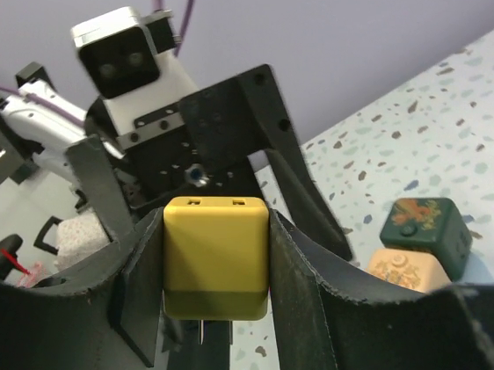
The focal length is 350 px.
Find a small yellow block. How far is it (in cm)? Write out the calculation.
Pixel: (215, 235)
Edges: (164, 258), (268, 258)
Size in pixels = 268 − 164 = 104 px
Actual size ≈ 3.8 cm
Depth = focal length × actual size ÷ size in pixels = 350 × 3.8 ÷ 104 = 12.8 cm
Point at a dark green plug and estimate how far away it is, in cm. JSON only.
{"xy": [422, 224], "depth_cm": 30.7}
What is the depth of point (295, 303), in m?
0.087
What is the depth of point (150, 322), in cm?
10.8
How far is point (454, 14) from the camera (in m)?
0.621
